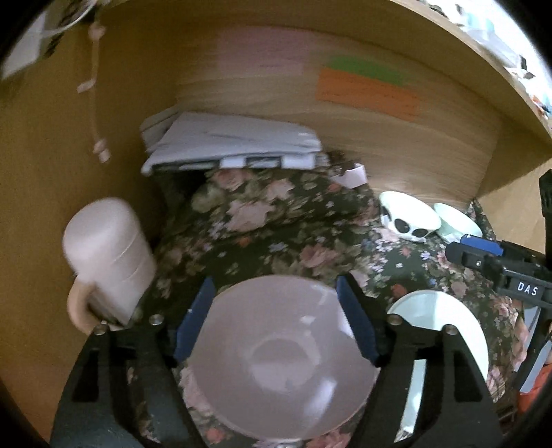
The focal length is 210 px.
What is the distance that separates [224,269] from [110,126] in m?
0.234

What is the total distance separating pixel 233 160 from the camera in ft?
0.762

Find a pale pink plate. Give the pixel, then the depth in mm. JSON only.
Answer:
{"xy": [283, 358], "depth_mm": 184}

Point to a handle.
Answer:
(78, 305)

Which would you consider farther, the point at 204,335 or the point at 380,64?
the point at 380,64

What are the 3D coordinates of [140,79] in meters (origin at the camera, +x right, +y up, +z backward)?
(-0.188, 0.198, -0.198)

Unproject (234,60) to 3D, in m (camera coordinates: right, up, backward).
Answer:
(-0.071, 0.276, -0.279)

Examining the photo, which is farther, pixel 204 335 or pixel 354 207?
pixel 354 207

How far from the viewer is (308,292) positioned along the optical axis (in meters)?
0.204

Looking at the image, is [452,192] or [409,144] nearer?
[409,144]

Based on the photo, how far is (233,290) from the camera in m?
0.191

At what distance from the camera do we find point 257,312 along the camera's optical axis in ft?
0.647

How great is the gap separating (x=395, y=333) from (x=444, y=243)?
0.433m

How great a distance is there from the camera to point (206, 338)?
159 millimetres

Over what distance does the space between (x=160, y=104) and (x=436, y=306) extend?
1.692 ft

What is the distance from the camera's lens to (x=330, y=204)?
0.312 m

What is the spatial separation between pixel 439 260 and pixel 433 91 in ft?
1.122

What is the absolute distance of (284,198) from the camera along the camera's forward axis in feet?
0.931

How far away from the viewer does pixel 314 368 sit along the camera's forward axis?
0.176 meters
